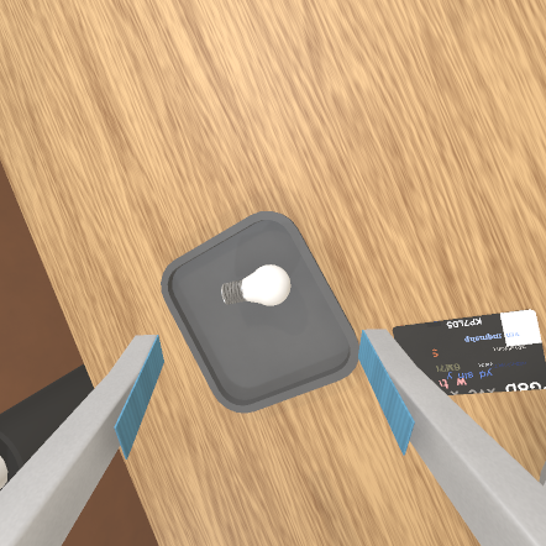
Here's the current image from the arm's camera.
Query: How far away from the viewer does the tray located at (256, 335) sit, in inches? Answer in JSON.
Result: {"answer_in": 9.0}
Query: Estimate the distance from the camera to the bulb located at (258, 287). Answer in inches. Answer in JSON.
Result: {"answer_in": 7.5}
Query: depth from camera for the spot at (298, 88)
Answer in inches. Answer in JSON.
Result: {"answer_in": 7.5}
